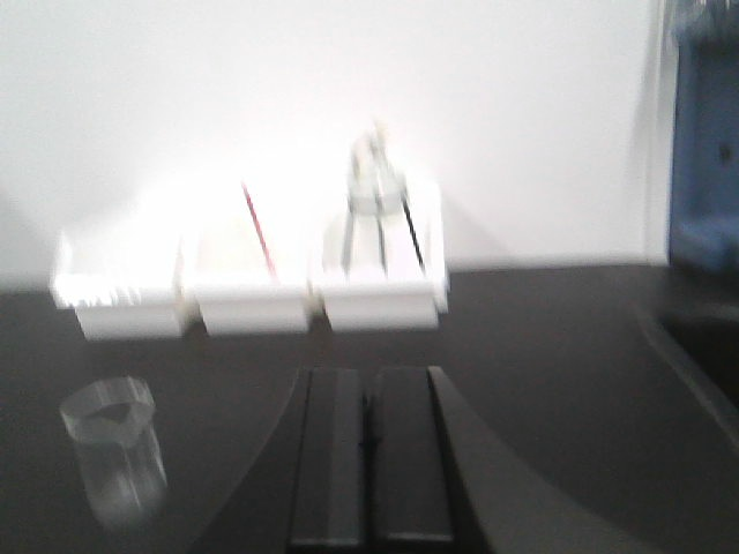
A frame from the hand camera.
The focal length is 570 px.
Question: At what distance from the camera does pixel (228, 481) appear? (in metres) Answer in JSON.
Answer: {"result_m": 0.439}

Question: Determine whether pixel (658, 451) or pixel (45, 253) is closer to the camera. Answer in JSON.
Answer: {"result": "pixel (658, 451)"}

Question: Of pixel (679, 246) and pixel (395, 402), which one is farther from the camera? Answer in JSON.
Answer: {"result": "pixel (679, 246)"}

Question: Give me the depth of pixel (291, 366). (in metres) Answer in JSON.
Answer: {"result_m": 0.596}

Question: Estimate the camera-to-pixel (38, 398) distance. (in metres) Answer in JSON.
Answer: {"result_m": 0.561}

